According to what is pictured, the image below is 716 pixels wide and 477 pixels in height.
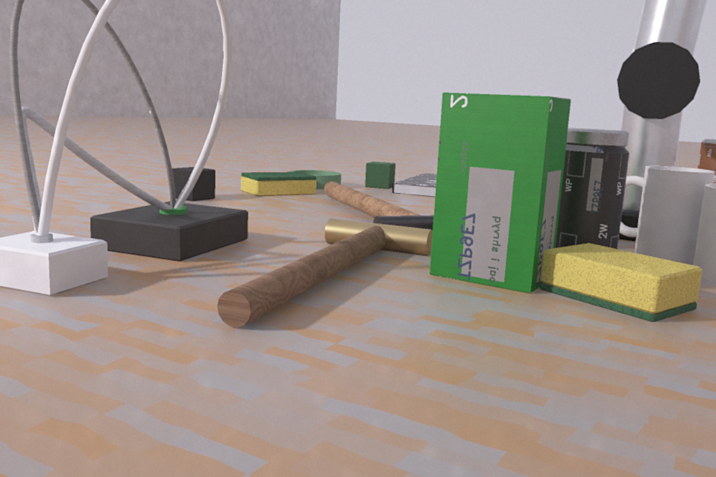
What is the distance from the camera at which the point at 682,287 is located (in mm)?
520

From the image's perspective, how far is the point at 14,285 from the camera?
502 mm

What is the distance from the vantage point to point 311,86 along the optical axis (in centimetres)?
586.0

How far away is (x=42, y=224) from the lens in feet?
1.71

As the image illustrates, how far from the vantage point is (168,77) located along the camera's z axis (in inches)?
176.18

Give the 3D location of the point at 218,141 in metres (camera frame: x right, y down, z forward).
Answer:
(-0.466, -0.324, 2.282)

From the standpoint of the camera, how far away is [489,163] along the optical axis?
0.57 metres

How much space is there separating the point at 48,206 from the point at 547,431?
39.8 cm

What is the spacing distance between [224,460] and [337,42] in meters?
6.11

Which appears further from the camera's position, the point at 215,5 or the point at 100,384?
the point at 215,5

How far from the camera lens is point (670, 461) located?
0.30 meters

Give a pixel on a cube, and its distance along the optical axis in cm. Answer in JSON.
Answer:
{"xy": [201, 185], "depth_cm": 97.7}

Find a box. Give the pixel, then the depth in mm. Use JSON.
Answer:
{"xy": [498, 187], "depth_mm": 567}

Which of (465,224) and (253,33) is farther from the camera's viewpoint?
(253,33)

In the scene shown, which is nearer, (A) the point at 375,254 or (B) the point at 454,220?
(B) the point at 454,220

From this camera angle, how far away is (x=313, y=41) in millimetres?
5795

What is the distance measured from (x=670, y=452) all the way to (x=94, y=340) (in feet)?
1.05

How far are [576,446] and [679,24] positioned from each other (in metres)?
0.65

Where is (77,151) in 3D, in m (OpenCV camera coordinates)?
(-0.239, -0.074, 0.581)
